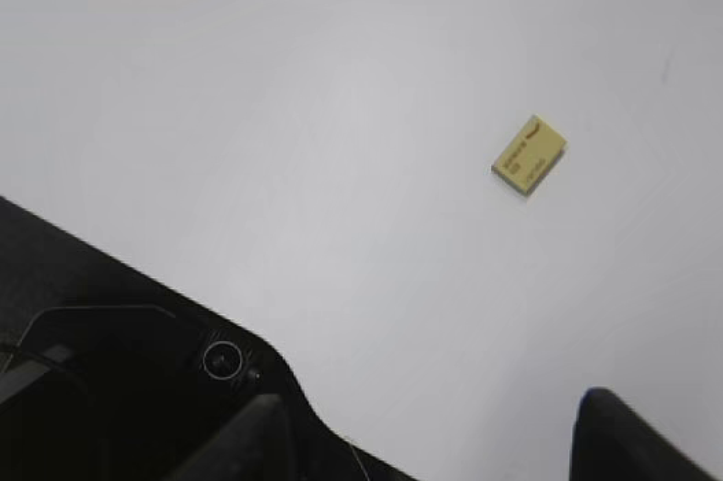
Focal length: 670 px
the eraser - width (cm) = 2.2
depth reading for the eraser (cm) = 32.3
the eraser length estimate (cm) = 3.4
